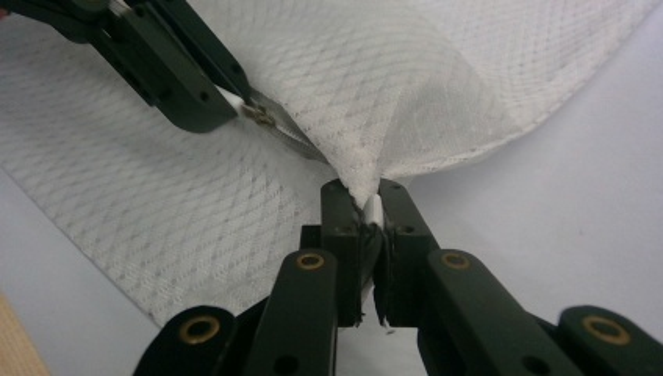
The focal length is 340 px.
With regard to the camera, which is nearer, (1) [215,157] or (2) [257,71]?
(2) [257,71]

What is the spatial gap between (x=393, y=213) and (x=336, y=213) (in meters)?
0.014

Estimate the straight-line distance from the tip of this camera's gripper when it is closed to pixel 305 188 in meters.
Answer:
0.028

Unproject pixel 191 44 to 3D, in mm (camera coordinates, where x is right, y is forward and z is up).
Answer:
(-45, 111, 47)

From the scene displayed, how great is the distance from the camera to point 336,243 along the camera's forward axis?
0.076 metres

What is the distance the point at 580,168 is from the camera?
0.505 ft

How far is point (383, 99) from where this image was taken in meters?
0.102

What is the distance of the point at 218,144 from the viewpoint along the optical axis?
0.474 feet

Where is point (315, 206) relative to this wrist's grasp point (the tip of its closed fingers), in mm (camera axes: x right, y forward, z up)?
(-15, 18, 2)

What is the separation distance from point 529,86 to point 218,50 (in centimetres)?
14.8

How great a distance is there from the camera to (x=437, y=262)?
69 millimetres

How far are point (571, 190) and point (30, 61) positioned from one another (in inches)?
10.62

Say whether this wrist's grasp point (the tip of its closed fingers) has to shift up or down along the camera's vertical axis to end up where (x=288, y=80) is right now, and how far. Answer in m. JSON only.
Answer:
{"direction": "up", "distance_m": 0.039}

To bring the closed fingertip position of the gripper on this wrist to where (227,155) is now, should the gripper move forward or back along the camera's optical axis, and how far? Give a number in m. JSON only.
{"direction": "forward", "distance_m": 0.029}

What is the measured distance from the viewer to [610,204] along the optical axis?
148 mm

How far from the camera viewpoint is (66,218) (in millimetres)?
141

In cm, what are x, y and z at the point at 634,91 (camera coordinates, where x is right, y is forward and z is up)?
(15.3, 17.0, 4.9)

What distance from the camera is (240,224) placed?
127 mm

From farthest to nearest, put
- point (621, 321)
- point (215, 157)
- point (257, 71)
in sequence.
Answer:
point (215, 157)
point (257, 71)
point (621, 321)

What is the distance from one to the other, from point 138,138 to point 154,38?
0.074 m

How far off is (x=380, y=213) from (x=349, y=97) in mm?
35

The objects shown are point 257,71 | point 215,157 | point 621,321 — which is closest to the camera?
point 621,321

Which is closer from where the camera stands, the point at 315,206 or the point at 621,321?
the point at 621,321

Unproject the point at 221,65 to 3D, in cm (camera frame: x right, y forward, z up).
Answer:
(-3.2, 10.1, 3.7)

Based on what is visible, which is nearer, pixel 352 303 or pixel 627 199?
pixel 352 303

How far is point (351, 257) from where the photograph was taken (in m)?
0.076

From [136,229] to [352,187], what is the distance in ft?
0.279
